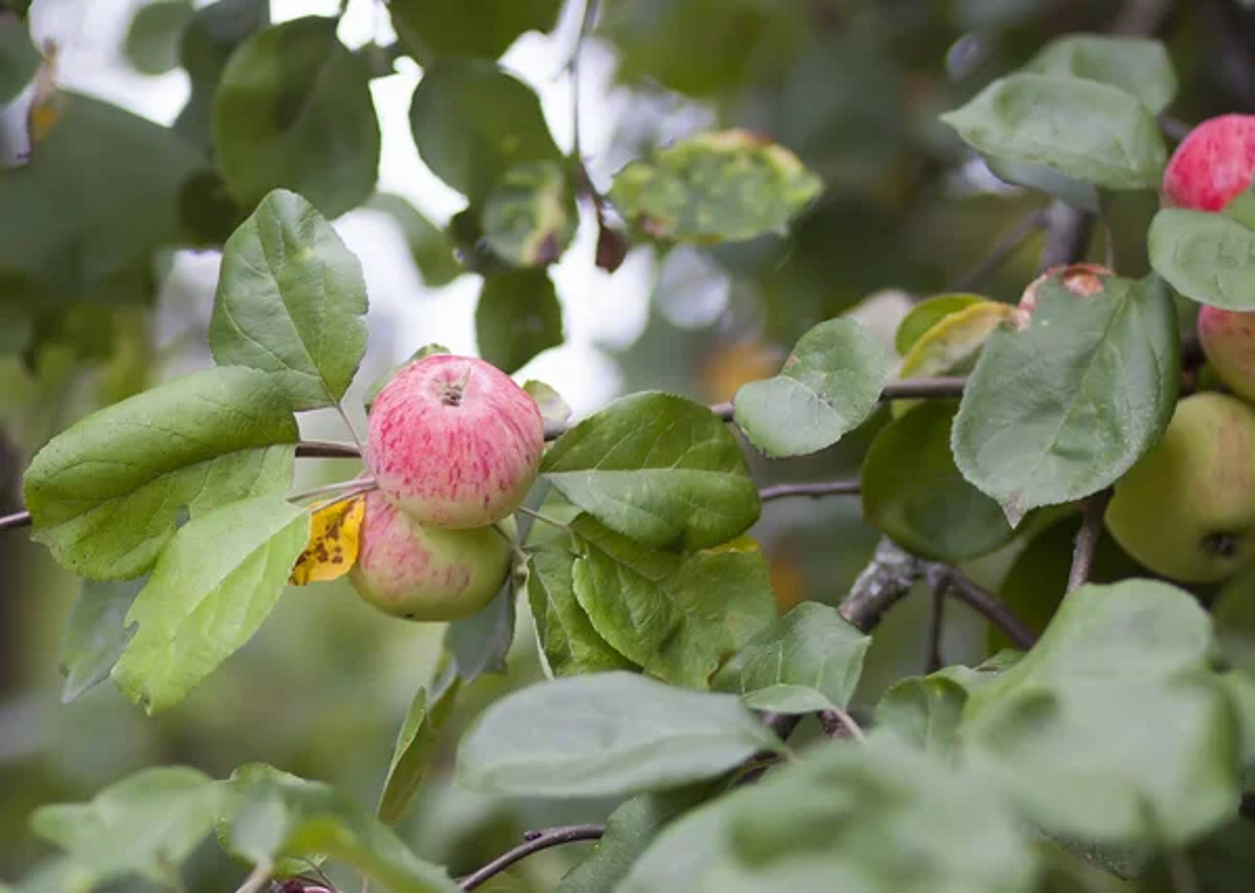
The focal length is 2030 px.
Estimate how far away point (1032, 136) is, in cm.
66.0
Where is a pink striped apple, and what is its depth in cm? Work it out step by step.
Pixel: (454, 442)
Endpoints: (379, 392), (528, 490)
Apparent size = √((528 - 379)² + (490 - 392)²) = 178 px
Physical size ≈ 5.3 cm
Depth = focal length × physical size / apparent size = 2030 × 5.3 / 178 = 60.4 cm
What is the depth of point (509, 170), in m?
0.78
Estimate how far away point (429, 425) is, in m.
0.60
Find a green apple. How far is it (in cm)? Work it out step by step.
Pixel: (427, 565)
Endpoints: (358, 555), (507, 576)
Apparent size = √((507 - 358)² + (576 - 555)²) = 150 px
Physical size ≈ 4.7 cm
Depth = focal length × physical size / apparent size = 2030 × 4.7 / 150 = 63.6 cm
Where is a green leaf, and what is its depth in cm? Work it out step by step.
Pixel: (607, 739)
Endpoints: (461, 747), (766, 730)
Apparent size = √((766 - 461)² + (747 - 730)²) = 305 px
Physical size ≈ 7.6 cm
Depth = focal length × physical size / apparent size = 2030 × 7.6 / 305 = 50.6 cm
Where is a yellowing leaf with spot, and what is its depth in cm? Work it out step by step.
Pixel: (952, 346)
Endpoints: (894, 404), (1009, 304)
Apparent size = √((1009 - 894)² + (404 - 304)²) = 152 px
Physical size ≈ 5.2 cm
Depth = focal length × physical size / apparent size = 2030 × 5.2 / 152 = 69.4 cm
